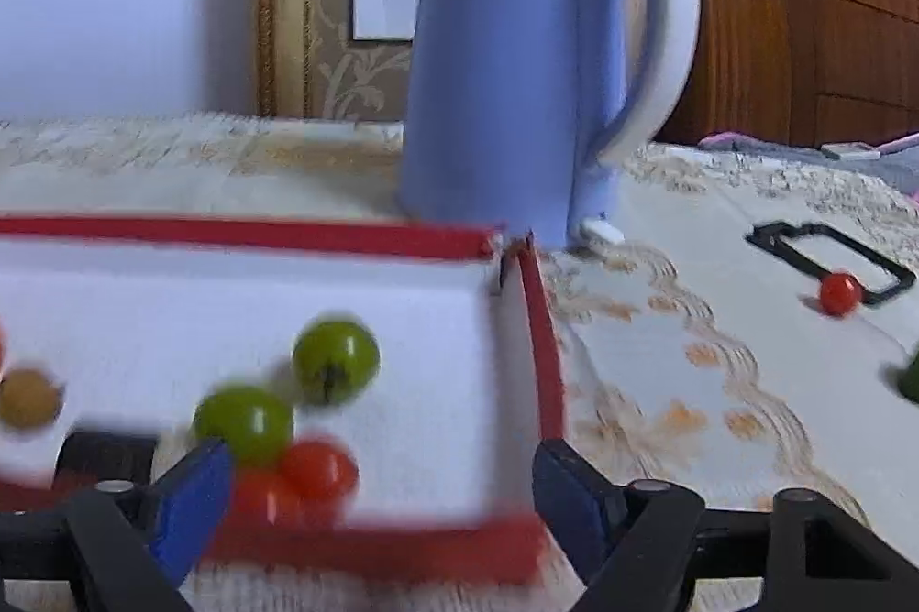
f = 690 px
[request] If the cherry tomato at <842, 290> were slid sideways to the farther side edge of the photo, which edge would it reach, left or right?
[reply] left
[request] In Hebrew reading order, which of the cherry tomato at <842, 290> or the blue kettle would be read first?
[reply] the cherry tomato
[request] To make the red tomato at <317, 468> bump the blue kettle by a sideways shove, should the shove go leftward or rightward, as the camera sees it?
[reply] rightward
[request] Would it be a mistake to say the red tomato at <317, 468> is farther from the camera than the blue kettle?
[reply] yes
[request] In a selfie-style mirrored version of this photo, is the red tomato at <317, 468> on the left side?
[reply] no
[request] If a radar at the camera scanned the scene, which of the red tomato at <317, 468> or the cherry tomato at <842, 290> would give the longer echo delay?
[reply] the cherry tomato
